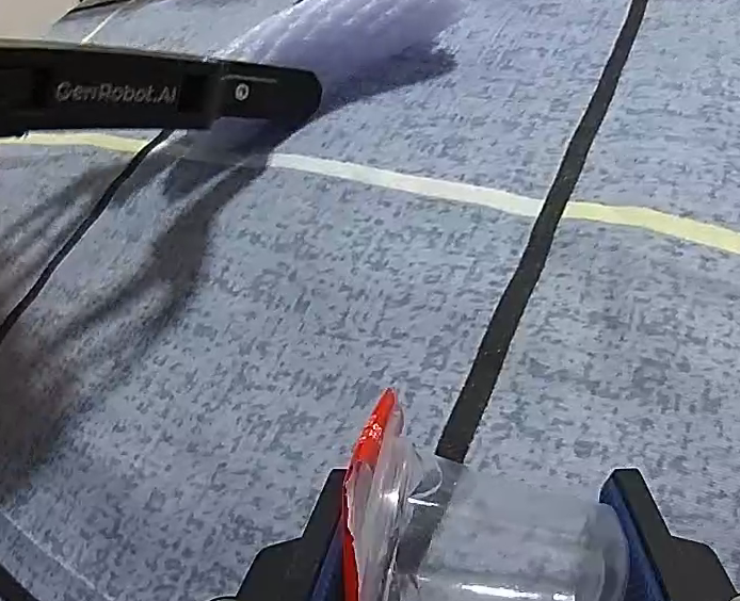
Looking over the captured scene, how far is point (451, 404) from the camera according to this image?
0.142 m

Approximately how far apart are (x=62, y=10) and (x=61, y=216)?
4.328 feet

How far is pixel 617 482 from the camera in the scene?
104mm

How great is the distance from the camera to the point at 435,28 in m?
0.224

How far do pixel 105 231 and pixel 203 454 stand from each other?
10.7cm

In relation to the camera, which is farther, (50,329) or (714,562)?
(50,329)

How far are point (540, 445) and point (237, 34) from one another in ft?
0.835

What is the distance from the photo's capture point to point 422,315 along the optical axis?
0.159 meters

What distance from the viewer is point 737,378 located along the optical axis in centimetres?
12.5

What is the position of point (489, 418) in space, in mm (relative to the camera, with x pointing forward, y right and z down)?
(137, 25, 25)

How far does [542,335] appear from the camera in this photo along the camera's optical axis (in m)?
0.146

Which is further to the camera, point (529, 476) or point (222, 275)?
point (222, 275)

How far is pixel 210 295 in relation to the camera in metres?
0.183

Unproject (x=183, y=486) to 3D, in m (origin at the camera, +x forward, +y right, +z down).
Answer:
(0.145, -0.044, 0.042)

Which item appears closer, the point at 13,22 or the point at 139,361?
the point at 139,361

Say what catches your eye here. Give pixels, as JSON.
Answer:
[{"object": "clear plastic cup", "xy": [502, 580]}]

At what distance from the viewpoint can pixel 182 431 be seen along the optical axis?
0.156m

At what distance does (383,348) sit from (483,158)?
72 millimetres
